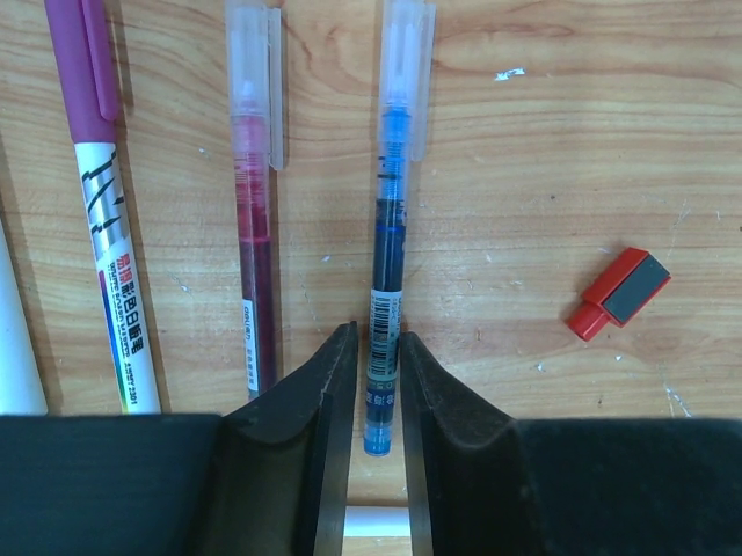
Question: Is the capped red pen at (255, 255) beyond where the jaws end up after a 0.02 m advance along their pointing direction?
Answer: No.

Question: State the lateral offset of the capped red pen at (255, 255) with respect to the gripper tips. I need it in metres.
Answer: Left 0.036 m.

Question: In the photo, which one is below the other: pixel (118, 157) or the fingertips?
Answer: The fingertips.

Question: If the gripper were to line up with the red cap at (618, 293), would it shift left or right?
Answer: Right.

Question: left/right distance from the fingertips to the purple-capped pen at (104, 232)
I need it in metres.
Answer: Left 0.077 m.

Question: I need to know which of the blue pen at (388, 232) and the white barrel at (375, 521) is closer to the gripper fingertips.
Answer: The blue pen.

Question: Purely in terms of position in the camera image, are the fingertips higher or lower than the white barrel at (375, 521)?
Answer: Higher.

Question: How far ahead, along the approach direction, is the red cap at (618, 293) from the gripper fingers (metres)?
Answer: 0.010 m.

